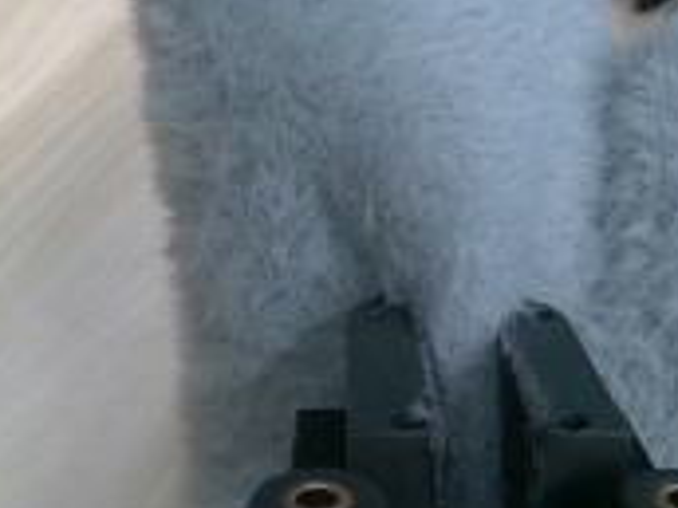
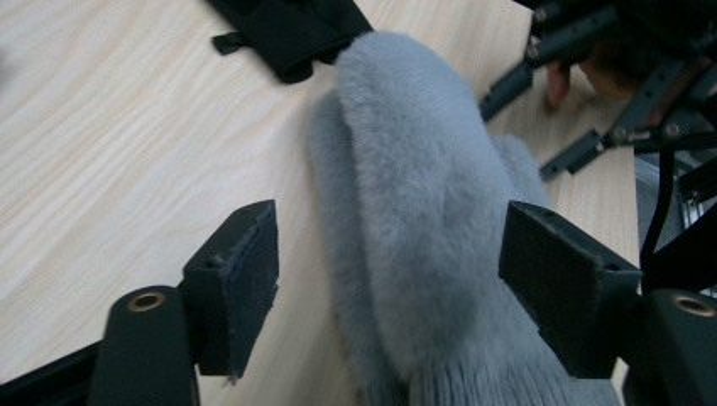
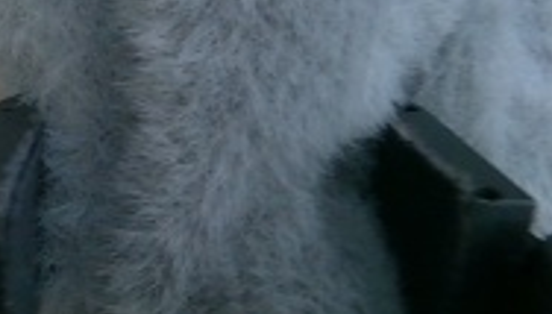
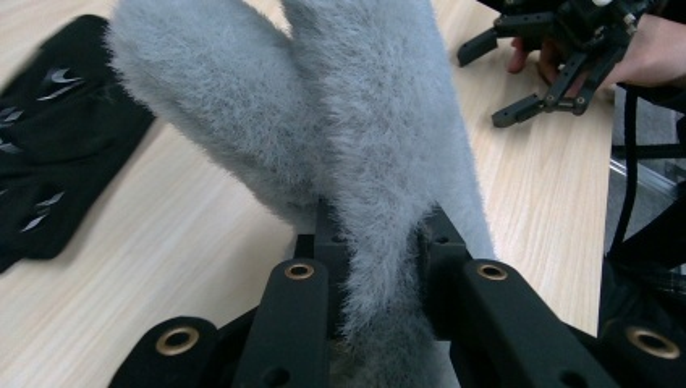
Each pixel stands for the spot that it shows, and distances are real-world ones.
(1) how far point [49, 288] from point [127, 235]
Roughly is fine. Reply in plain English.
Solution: A string stretched from point [49, 288] to point [127, 235] would measure 47 mm.
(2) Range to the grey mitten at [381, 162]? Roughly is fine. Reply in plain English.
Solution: The camera sees the grey mitten at [381, 162] at a depth of 88 mm.
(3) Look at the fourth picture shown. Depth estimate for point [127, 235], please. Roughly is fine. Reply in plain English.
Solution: Point [127, 235] sits 219 mm from the camera.
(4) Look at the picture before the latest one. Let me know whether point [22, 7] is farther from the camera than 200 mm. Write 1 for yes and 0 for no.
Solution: 0
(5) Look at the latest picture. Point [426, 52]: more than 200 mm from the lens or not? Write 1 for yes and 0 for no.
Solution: 0
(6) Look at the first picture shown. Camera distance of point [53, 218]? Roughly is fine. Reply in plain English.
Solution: The distance from the camera to point [53, 218] is 225 mm.
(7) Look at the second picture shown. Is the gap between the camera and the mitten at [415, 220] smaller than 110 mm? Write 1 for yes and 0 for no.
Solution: 0
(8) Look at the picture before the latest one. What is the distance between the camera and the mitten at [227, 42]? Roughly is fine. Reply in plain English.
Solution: Seen from the camera, the mitten at [227, 42] lies at a depth of 85 mm.
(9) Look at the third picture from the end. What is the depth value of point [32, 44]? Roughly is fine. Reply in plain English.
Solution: In camera coordinates, point [32, 44] has a depth of 201 mm.
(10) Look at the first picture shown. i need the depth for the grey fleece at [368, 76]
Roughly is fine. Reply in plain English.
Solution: From where the picture was taken, the grey fleece at [368, 76] is about 114 mm away.
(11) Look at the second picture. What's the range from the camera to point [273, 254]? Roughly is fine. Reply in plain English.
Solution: The distance between the lens and point [273, 254] is 99 mm.
